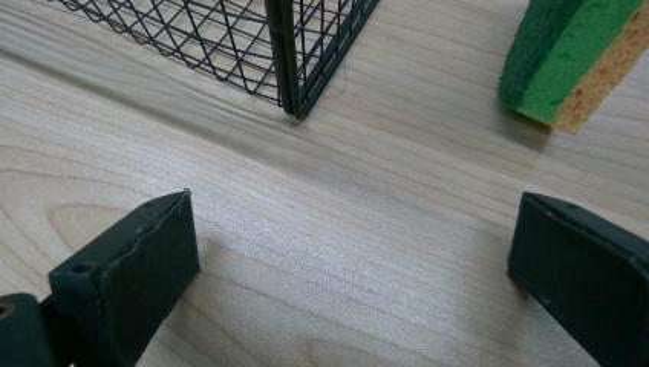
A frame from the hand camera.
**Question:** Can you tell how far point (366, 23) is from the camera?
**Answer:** 0.142 meters.

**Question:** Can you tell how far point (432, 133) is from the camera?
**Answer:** 0.116 meters.

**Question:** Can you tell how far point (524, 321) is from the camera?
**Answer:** 0.089 meters.

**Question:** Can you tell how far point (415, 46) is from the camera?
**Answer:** 0.135 meters.

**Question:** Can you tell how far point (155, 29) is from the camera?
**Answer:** 0.139 meters.

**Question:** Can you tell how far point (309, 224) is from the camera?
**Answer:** 0.102 meters.

